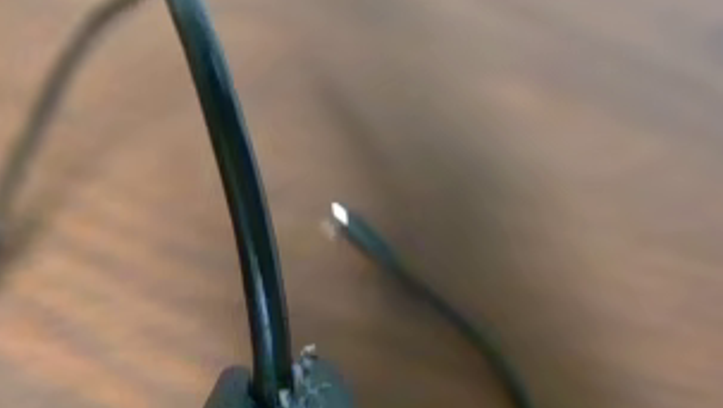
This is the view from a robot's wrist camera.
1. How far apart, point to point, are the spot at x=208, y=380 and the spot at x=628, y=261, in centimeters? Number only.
18
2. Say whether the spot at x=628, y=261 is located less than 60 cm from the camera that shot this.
yes
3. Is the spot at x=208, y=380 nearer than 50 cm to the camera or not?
yes
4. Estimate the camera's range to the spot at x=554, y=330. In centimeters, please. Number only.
31
